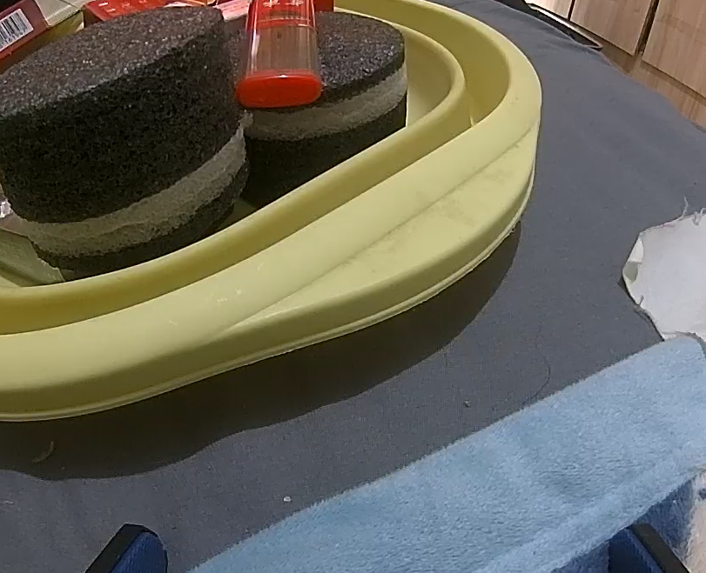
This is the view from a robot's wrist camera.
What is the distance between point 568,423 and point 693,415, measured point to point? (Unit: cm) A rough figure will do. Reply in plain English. Measured point to point, point 568,423 and point 693,415 are 4 cm apart.
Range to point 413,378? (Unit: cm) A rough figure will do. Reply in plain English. The depth of point 413,378 is 16 cm.
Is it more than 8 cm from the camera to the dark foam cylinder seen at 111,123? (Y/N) Y.
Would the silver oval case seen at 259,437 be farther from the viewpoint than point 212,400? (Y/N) I don't see a silver oval case.
